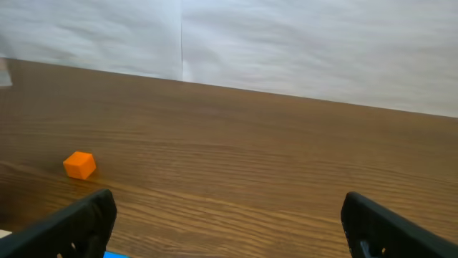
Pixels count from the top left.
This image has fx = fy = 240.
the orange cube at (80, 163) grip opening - 4.1 cm.
